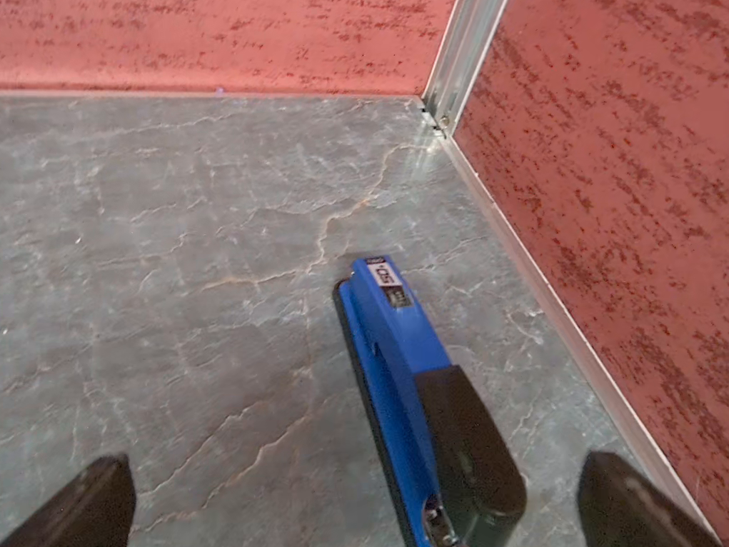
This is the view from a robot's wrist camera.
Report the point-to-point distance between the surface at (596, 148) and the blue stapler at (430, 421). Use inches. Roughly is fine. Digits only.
10
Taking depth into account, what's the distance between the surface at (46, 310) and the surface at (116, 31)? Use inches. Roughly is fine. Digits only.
9
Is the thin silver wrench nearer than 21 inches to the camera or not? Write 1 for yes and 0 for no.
not in view
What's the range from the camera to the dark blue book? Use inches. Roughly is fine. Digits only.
not in this picture
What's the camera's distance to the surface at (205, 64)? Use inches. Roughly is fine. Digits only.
17
